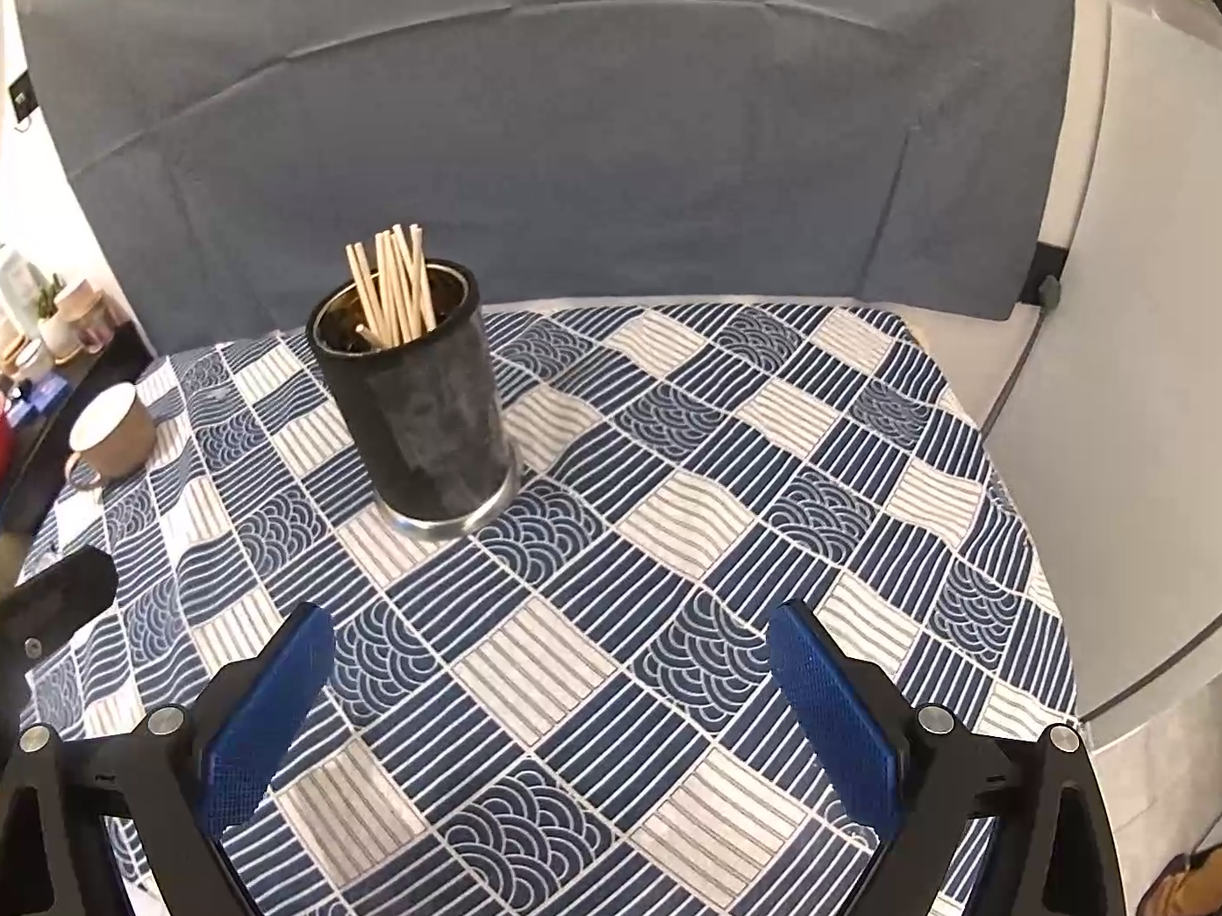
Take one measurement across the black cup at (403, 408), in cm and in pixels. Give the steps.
Physical size ≈ 9.5 cm
Endpoints: (346, 424), (494, 385)
Size in pixels = √((494 - 346)² + (424 - 385)²) = 153 px
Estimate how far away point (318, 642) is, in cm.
10.5
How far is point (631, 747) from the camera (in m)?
0.271
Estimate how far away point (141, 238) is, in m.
0.487
